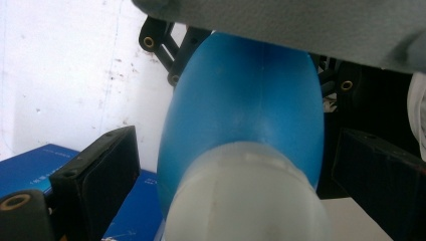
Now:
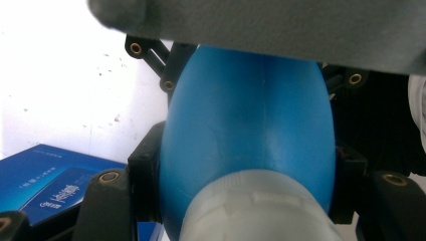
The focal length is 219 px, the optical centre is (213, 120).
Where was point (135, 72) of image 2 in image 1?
[145, 78]
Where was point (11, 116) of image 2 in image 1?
[24, 116]
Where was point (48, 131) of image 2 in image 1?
[58, 131]
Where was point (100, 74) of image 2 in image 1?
[112, 78]
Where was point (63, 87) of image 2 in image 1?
[76, 90]
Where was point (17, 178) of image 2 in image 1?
[28, 174]
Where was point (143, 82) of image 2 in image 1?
[152, 87]
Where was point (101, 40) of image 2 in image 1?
[115, 46]
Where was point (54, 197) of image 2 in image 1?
hidden
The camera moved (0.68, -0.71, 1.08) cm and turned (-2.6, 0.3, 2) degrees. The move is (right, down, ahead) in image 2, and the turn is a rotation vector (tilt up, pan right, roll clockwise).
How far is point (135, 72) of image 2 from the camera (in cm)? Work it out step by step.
In image 1: (145, 78)
Lens distortion: small
Corrected for the turn = (145, 78) rotated by (2.6, -0.3, -2) degrees = (141, 70)
Parallax in x = 141 − 135 = 6 px, too small to triangulate
Depth by eye ≈ 34.1 cm
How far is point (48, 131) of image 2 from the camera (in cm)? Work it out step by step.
In image 1: (58, 131)
Lens distortion: small
Corrected for the turn = (58, 131) rotated by (2.6, -0.3, -2) degrees = (57, 127)
Parallax in x = 57 − 48 = 9 px, too small to triangulate
Depth by eye ≈ 37.4 cm
